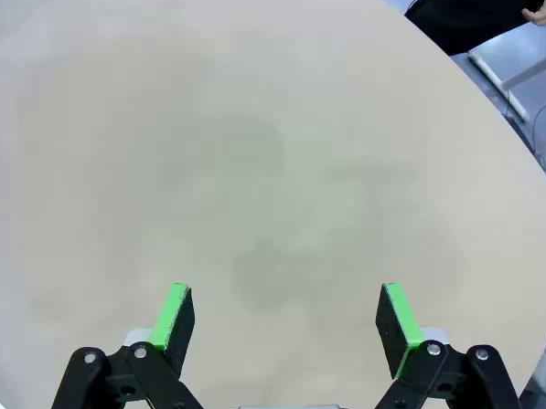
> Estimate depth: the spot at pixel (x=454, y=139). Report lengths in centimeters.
31 centimeters
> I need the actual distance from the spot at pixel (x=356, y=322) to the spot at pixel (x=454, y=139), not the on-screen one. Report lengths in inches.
8 inches
